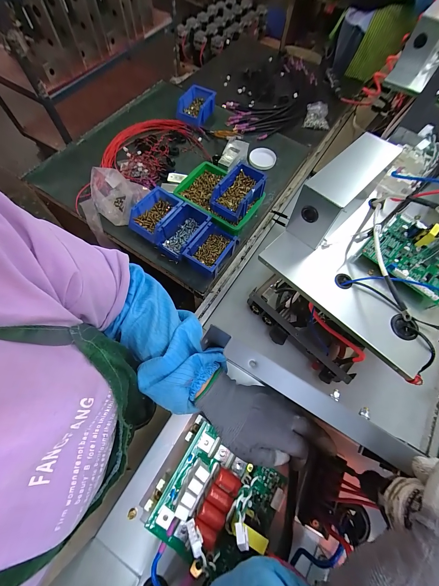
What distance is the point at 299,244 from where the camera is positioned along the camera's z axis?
1.475 feet

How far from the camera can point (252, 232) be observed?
78.7 centimetres

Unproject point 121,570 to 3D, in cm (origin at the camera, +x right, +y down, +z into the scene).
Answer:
(-11.0, 31.1, 26.2)

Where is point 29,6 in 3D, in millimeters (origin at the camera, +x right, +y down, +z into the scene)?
(-936, -1414, 1155)

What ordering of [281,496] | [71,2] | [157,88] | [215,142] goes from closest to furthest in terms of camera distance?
[281,496]
[215,142]
[157,88]
[71,2]

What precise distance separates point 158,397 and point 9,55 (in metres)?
2.23

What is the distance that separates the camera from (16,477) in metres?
0.16

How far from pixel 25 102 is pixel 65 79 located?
355 mm

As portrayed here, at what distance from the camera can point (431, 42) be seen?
0.64 m

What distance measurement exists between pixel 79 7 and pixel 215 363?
80.03 inches

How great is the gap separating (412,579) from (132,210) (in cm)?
80.1

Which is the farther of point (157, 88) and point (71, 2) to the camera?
point (71, 2)

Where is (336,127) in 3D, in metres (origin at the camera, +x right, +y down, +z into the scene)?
(0.513, -0.726, 1.026)

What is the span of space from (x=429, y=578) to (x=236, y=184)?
77.5 centimetres

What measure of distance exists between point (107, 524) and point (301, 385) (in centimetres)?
29.3

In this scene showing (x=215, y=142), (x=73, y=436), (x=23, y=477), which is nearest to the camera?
(x=23, y=477)

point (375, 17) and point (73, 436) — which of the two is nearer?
point (73, 436)

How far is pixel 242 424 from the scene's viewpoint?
260 millimetres

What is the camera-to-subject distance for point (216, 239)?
72.8 cm

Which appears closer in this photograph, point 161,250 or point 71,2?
point 161,250

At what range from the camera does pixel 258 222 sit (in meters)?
0.81

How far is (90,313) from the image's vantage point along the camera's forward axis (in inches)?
9.49

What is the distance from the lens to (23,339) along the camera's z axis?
0.17 metres
